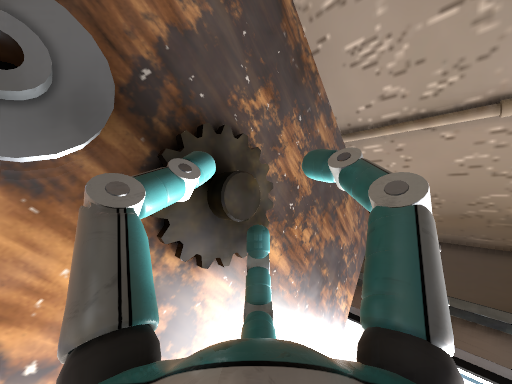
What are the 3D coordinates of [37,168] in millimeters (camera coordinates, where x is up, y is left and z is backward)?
(11, 101, -93)

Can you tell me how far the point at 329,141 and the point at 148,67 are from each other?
0.802ft

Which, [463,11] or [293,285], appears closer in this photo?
[293,285]

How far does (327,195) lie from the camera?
29.1cm

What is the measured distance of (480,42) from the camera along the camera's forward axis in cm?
30.6

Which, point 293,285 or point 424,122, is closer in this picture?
point 293,285

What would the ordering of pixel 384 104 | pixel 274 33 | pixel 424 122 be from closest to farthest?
pixel 274 33 < pixel 424 122 < pixel 384 104

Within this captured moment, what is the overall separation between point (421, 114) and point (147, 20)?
0.502 m

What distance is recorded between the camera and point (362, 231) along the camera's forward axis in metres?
0.393

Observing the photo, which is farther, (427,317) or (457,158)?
(457,158)

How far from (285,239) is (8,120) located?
0.688ft

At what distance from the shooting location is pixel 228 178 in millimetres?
134

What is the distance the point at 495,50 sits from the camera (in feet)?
0.999

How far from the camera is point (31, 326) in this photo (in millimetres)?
92

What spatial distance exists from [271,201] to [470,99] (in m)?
0.440

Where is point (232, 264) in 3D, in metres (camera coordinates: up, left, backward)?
(-0.062, 0.020, -0.171)

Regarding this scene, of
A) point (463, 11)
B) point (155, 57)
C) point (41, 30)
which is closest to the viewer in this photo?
point (41, 30)

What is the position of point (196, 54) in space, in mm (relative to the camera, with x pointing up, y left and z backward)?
(102, 44, -148)

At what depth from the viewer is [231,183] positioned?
0.135 m

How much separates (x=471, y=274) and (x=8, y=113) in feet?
2.815

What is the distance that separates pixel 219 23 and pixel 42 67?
13.4 centimetres

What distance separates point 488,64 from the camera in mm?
318

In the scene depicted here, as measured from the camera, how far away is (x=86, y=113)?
93 mm
